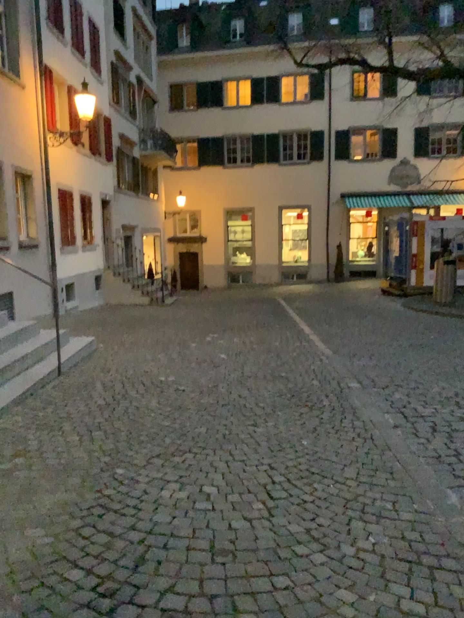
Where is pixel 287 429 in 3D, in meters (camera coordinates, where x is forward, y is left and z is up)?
(4.22, -0.46, -1.05)

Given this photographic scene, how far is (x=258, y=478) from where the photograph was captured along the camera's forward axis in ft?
10.8

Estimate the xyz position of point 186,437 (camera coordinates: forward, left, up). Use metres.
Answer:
(3.99, 0.35, -1.05)

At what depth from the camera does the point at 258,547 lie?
2.50 metres

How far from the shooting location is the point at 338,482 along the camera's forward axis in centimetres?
328

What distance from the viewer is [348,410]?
4715 mm

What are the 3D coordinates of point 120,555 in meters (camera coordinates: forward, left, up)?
(2.38, 0.51, -1.17)

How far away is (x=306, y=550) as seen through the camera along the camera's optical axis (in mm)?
2506

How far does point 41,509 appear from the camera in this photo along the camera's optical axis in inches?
110

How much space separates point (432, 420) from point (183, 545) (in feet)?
9.07

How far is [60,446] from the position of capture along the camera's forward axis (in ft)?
12.1

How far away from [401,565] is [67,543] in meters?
1.59

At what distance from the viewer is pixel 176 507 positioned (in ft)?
9.37

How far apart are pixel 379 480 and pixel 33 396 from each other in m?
3.21

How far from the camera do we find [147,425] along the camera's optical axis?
13.9ft
